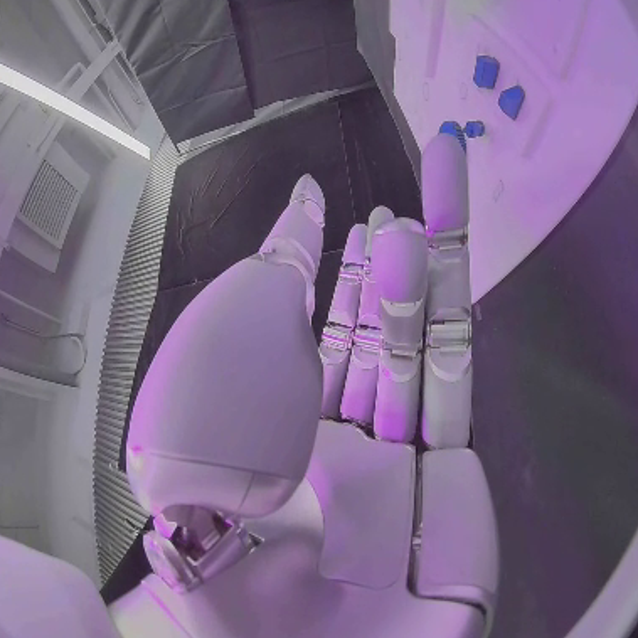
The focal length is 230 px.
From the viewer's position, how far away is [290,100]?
1.147 metres

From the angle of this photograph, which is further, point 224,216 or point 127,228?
point 127,228

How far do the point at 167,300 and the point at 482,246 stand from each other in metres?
1.303

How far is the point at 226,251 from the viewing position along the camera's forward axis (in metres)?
0.992

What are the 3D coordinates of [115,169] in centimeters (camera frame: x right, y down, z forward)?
(-226.1, -127.9, 166.1)

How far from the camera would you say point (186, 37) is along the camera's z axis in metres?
0.637

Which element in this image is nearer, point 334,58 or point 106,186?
point 334,58

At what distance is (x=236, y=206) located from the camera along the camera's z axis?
1.038 metres

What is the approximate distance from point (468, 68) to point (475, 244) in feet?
0.538

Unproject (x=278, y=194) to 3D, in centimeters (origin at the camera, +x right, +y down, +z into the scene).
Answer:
(-18.6, -46.8, 99.1)

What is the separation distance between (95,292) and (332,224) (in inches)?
79.56

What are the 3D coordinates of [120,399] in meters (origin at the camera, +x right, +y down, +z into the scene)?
(-1.206, 0.449, 1.064)

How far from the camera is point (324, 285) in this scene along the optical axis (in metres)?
0.748

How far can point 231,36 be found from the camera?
69.2 cm

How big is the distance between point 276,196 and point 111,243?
1690 mm

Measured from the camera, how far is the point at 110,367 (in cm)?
113.7

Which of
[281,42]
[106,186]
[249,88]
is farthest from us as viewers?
[106,186]

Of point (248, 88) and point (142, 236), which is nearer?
point (248, 88)

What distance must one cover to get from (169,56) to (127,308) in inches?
50.45

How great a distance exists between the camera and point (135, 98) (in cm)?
164.3

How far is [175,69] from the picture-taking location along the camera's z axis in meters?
0.759

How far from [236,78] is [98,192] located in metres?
2.068

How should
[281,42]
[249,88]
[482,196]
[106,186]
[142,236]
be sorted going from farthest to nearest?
[106,186] > [142,236] > [249,88] > [281,42] > [482,196]
